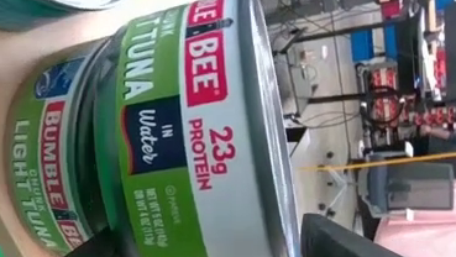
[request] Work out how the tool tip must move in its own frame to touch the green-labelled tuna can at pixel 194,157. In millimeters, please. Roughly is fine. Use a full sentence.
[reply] To land the fingertips on the green-labelled tuna can at pixel 194,157, translate the gripper 10 millimeters to the left, 29 millimeters up and 18 millimeters back.
